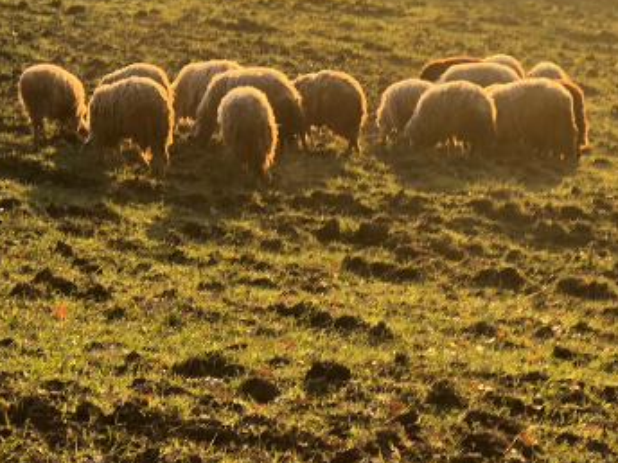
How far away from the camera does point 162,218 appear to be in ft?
42.4

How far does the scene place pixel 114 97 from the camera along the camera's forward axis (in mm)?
14476

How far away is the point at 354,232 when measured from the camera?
12.9 m

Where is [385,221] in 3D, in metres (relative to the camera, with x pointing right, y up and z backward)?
(0.95, 0.13, -13.47)

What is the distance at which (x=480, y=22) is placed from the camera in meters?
28.1

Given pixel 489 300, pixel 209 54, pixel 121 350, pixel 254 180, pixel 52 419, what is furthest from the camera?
pixel 209 54

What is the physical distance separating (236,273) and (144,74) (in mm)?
5914

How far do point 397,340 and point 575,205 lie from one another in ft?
19.3

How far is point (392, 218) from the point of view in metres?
13.7

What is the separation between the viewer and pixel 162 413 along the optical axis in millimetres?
7657

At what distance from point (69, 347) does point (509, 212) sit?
726 centimetres

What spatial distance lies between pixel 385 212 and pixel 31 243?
184 inches

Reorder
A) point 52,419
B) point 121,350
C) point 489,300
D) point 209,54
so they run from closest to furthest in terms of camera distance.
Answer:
point 52,419
point 121,350
point 489,300
point 209,54

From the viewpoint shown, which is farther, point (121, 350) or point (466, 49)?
point (466, 49)

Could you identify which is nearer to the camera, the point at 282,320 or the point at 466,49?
the point at 282,320

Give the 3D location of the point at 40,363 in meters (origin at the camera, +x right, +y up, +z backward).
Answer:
(-2.07, -1.01, -8.26)

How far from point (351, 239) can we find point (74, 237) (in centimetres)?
326

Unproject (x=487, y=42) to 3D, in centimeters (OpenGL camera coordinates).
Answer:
(431, 459, -2599)

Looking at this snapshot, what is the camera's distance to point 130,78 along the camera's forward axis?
15260 mm

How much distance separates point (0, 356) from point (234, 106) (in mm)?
6951

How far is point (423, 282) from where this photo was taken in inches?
458

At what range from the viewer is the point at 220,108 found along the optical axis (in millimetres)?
15059

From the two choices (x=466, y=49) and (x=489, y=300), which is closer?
(x=489, y=300)
